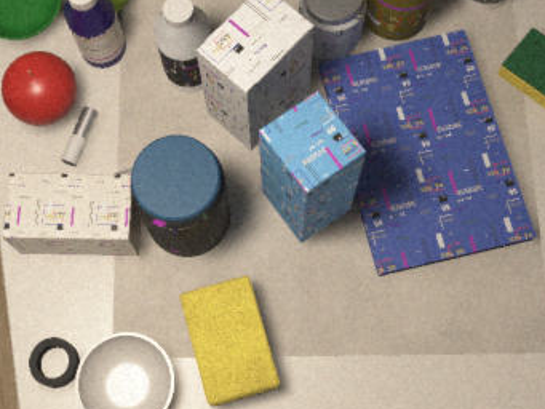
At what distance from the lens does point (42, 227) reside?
0.937 metres

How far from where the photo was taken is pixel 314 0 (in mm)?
974

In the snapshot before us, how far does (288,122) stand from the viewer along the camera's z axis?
33.11 inches

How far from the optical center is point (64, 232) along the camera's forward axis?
0.935 meters

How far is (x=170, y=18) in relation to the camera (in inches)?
36.16

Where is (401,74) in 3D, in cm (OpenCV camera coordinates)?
(14.0, -14.2, 104.4)

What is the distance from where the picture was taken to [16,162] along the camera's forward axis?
3.390 ft

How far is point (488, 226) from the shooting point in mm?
998

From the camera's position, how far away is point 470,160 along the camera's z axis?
3.337ft

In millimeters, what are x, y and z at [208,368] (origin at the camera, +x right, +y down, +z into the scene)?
(-62, 158, 935)

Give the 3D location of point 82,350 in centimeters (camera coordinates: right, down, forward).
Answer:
(-19.4, 14.9, 97.9)

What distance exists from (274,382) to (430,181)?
0.875 ft

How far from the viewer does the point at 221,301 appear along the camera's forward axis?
0.952m

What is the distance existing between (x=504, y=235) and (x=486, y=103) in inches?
5.73
